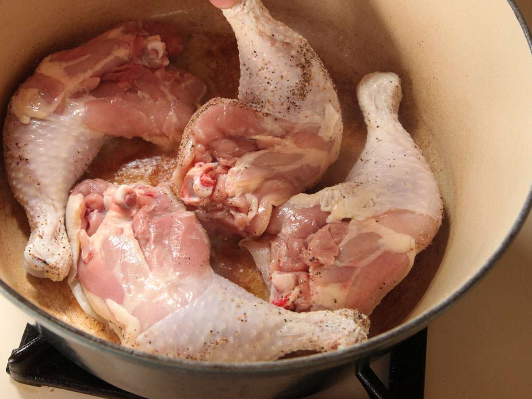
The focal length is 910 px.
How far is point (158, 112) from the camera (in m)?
0.593
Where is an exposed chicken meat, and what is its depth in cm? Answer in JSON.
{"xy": [177, 283], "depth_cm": 49.8}
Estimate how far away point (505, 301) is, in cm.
53.8
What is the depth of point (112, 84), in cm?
59.7
